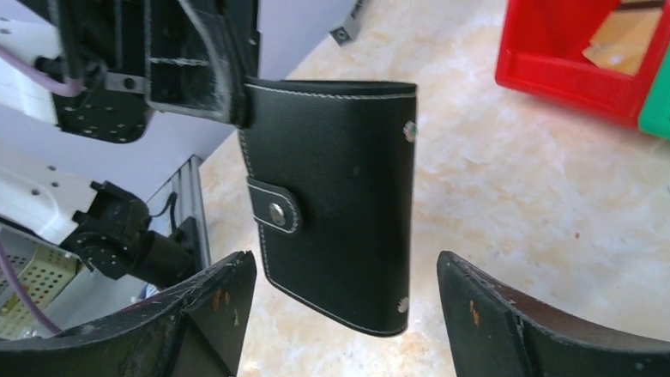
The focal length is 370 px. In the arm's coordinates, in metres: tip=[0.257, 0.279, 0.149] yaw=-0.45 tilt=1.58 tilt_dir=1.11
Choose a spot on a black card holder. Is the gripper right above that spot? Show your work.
Black card holder: at (327, 141)
Going straight down, the gripper lands at: (343, 259)
Offset right in the image ≈ 0.020 m, ignoring height (the point only appears left of the landing spot because of the viewpoint)
Offset up in the image ≈ 0.022 m
Image right, in the arm's axes = (cos(yaw), sin(yaw)) = (cos(-0.45), sin(-0.45)) = (0.900, -0.435)
Image up, in the arm's axes = (-sin(yaw), cos(yaw)) = (0.435, 0.900)
Move = offset right × image right + offset up × image up = 0.020 × (0.900, -0.435) + 0.022 × (0.435, 0.900) = (0.028, 0.011) m
Goal = tip + move = (0.257, 0.279) + (0.028, 0.011) = (0.285, 0.290) m
Length of the move = √(0.028² + 0.011²) = 0.030 m
Lined up (within 0.02 m)? 0.030 ≥ 0.02, so no
